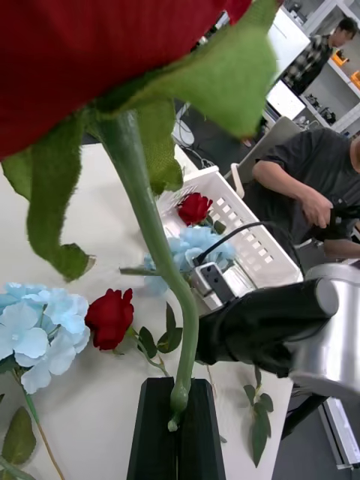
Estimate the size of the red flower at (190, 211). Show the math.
True size ≈ 8.1 cm
Opposite edges: (183, 221), (204, 196)
Size in the image = sqrt((204 - 183)^2 + (221 - 196)^2) = 33 px
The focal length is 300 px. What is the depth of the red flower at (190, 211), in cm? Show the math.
Depth = focal length * true size / size in the image = 300 * 8.1 / 33 = 73.6 cm
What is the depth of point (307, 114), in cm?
372.2
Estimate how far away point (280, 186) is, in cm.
97.9
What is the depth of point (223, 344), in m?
0.374
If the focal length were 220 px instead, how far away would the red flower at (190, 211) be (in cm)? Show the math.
Depth = focal length * true size / size in the image = 220 * 8.1 / 33 = 54.0 cm
